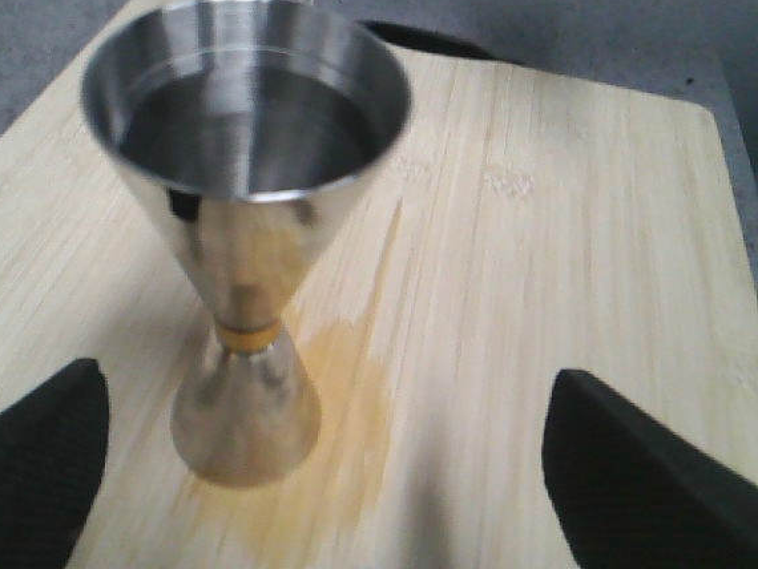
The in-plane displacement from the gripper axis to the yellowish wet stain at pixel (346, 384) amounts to 0.2 in to the right and 1.6 in down.
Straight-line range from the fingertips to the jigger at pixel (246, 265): 1.3 in.
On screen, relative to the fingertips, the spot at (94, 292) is higher.
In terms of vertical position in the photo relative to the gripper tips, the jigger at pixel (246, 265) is further up.
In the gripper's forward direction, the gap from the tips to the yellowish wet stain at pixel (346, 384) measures 2.6 in.
